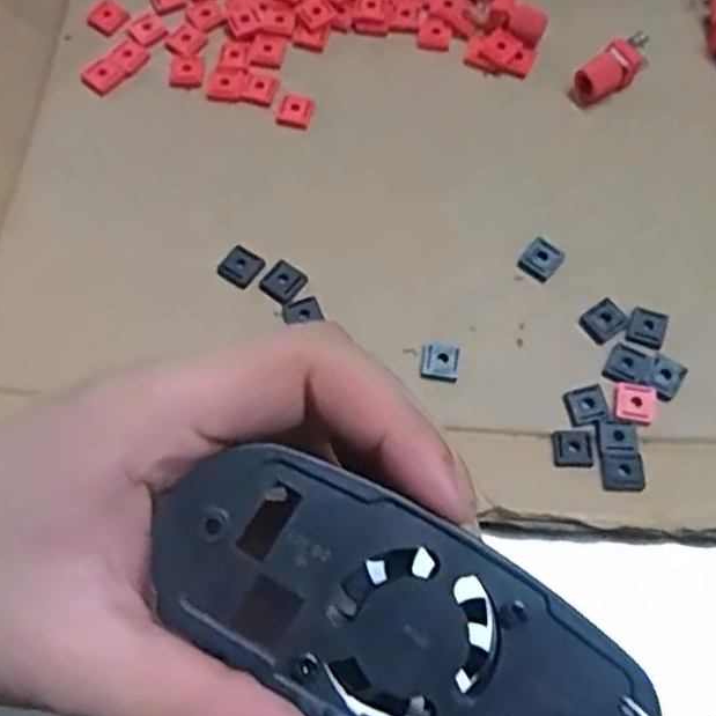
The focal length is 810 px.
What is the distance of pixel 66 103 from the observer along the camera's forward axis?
1.148 feet

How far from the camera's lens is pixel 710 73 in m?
0.34

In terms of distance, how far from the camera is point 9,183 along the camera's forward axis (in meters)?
0.32

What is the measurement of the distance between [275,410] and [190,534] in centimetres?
3.1

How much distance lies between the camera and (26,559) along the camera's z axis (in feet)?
0.55

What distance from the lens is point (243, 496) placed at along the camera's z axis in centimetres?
17.0

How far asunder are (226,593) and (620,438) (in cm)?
15.9

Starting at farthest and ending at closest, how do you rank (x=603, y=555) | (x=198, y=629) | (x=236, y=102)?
(x=236, y=102) → (x=603, y=555) → (x=198, y=629)

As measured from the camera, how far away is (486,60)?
1.122 ft

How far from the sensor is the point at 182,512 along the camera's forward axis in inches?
6.68

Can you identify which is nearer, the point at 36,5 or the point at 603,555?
the point at 603,555

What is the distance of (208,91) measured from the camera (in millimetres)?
348

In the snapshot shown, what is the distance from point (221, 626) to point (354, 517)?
1.38 inches

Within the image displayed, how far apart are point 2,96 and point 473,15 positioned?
0.19 m

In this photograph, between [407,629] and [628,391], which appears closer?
[407,629]

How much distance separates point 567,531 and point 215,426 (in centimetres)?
14.1

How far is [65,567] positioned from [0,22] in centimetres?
24.9

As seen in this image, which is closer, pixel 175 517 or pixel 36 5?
pixel 175 517

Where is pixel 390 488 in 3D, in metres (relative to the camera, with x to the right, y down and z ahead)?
(0.007, 0.028, 0.170)

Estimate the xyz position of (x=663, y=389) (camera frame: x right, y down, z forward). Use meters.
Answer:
(0.107, 0.011, 0.280)

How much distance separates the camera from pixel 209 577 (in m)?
0.17

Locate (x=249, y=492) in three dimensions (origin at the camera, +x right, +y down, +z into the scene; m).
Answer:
(-0.023, 0.028, 0.170)

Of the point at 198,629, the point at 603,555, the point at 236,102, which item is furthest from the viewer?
the point at 236,102
